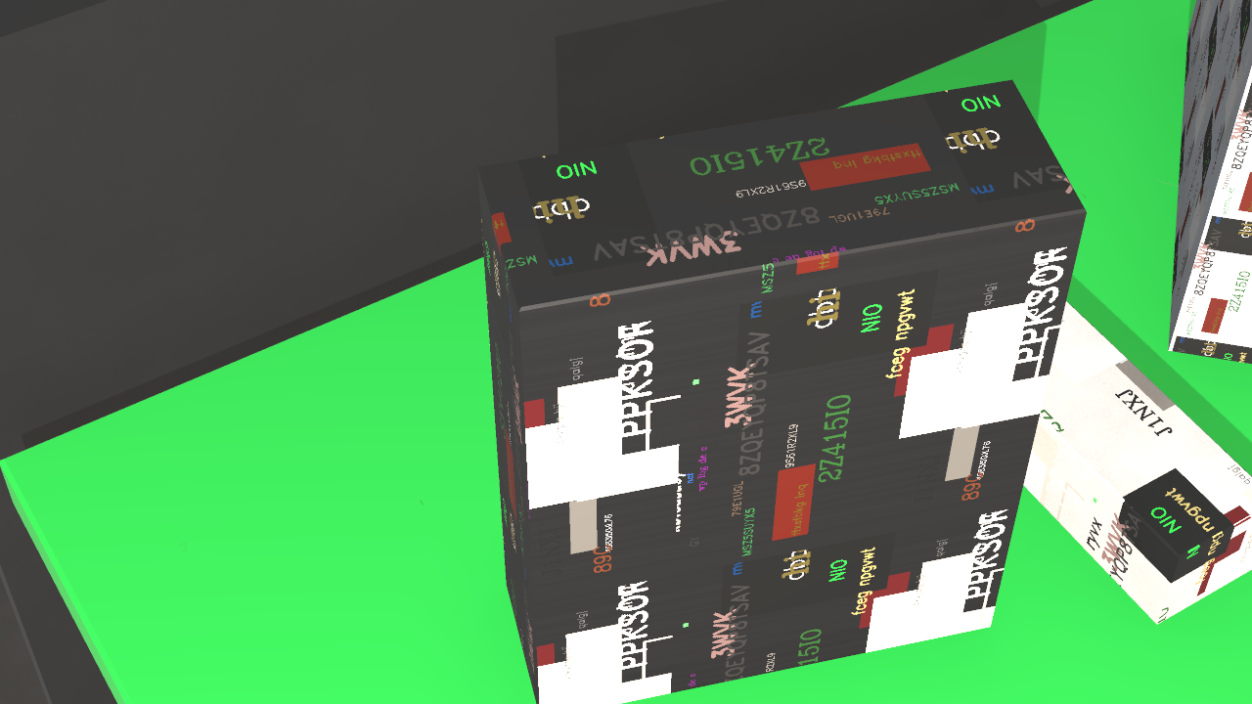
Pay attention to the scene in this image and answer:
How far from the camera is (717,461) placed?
0.622 meters

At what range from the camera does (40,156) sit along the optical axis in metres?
0.736

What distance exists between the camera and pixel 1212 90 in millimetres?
814

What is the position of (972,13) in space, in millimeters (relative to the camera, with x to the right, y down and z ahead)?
(162, -158, 973)

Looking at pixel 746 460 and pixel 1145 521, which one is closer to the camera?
pixel 746 460

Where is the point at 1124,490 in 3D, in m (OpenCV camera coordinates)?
(0.172, 0.048, 0.721)

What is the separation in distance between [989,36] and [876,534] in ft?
1.293

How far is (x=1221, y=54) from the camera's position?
2.639 ft

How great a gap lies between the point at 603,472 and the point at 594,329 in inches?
2.48

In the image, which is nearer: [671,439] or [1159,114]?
[671,439]

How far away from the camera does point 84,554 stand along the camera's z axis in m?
0.751

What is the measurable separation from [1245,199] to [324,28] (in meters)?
0.342

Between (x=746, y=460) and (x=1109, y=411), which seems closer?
(x=746, y=460)

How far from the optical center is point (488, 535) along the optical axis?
75.7cm

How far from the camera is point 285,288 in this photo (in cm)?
84.7

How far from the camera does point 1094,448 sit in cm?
73.3

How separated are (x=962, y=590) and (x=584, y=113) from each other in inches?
10.98
